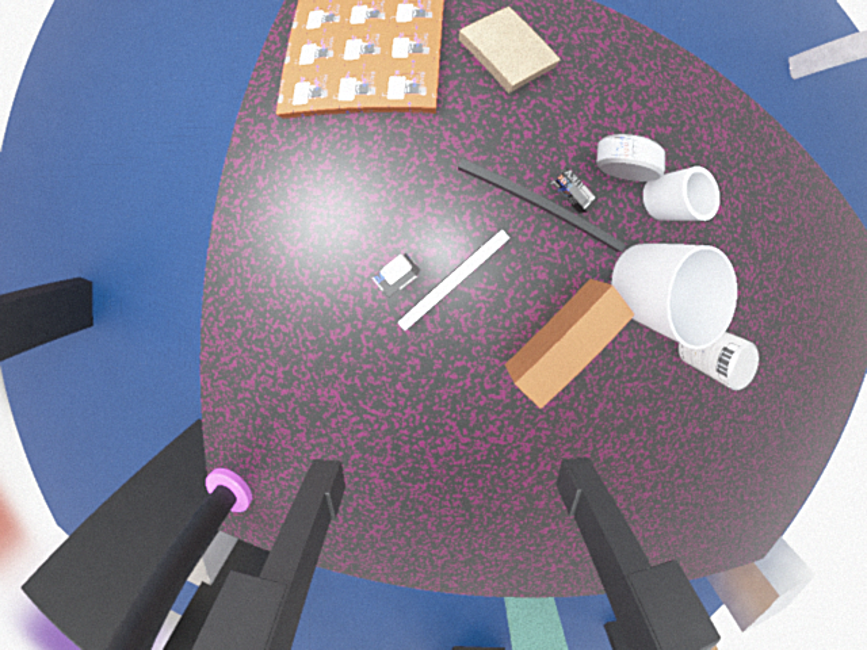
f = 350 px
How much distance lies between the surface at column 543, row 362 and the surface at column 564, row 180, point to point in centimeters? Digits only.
21
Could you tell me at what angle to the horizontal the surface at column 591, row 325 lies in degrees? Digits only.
0
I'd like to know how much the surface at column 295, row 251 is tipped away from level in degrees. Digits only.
0
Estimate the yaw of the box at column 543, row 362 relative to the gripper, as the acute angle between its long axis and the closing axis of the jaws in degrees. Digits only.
47
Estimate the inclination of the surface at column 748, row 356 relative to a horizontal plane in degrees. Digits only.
1
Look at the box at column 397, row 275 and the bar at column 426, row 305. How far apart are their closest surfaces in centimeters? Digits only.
3
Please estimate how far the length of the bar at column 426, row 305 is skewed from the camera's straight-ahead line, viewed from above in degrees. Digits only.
45
